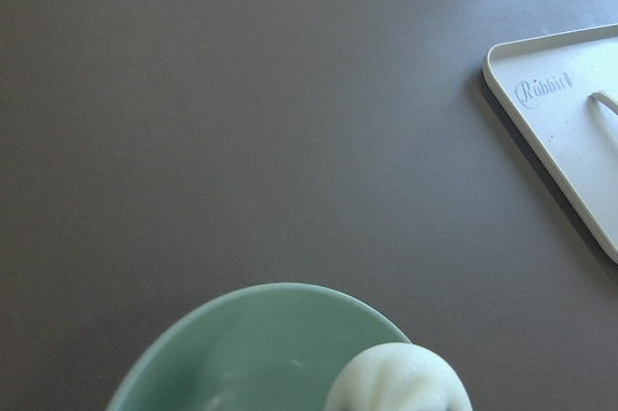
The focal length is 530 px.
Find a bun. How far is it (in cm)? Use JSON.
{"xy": [400, 384], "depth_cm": 14.8}
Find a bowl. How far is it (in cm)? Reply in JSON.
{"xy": [229, 366], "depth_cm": 22.9}
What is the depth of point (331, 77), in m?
0.372
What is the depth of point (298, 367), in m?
0.240
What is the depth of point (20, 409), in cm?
20.4
